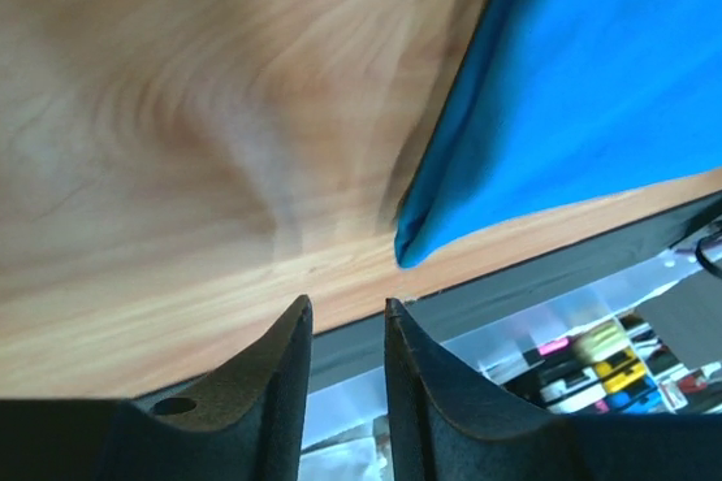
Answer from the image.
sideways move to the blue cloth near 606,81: right by 55mm
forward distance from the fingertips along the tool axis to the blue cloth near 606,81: 13mm
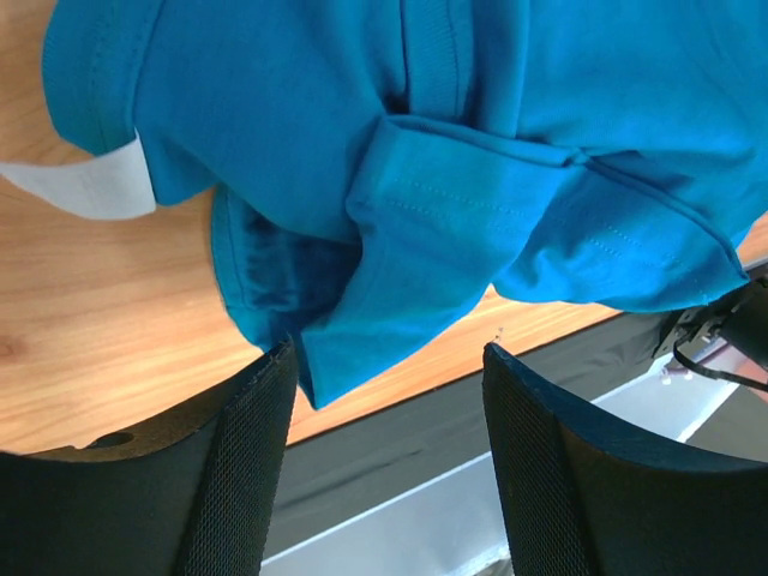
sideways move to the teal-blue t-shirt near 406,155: right by 5mm
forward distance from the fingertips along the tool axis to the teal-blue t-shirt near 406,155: 20mm
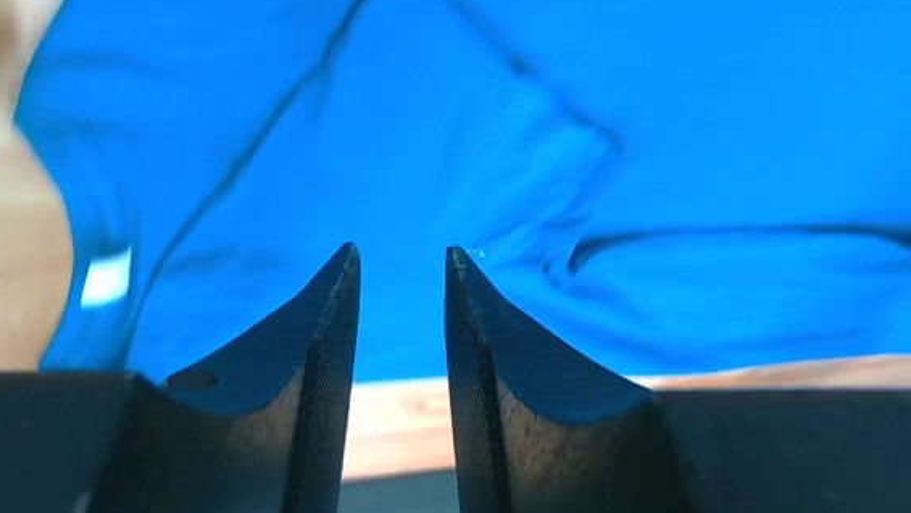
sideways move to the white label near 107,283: left by 141mm
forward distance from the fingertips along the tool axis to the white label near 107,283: 72mm
